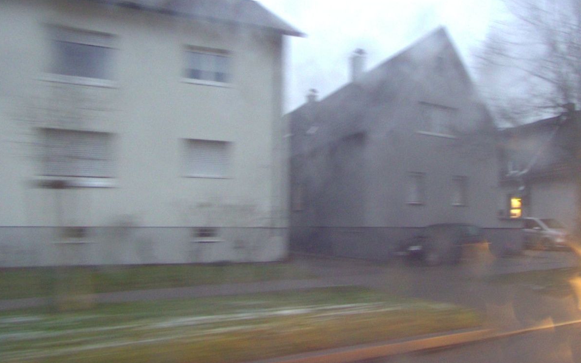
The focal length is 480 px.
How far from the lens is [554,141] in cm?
1315

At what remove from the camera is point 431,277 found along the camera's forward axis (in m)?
11.6

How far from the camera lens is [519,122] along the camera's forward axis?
47.7 feet

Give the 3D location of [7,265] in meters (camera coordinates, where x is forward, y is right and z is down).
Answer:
(12.74, -7.23, 2.11)

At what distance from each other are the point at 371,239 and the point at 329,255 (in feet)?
6.67

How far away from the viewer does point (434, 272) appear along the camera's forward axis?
1287cm

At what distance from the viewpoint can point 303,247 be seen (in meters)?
22.6

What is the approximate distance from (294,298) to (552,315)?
14.1ft

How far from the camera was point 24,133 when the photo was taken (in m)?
13.5

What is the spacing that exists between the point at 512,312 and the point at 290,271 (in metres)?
6.29

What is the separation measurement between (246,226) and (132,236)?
131 inches

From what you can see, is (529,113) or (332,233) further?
(332,233)

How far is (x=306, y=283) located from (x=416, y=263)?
602cm

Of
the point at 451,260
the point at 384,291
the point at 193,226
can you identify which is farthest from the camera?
the point at 451,260

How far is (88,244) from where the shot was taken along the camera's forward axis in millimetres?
13767

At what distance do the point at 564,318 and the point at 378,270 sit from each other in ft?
19.6

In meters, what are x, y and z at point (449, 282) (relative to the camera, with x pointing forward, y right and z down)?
(10.70, 3.70, 2.25)

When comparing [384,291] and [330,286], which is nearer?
[384,291]

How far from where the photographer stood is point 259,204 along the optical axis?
1541cm

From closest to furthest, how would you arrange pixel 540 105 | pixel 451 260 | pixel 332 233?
pixel 540 105
pixel 451 260
pixel 332 233

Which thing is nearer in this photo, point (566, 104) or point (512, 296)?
point (512, 296)

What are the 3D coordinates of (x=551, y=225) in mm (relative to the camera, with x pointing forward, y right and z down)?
(25060, 14278, 2302)

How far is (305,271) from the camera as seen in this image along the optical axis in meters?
12.6
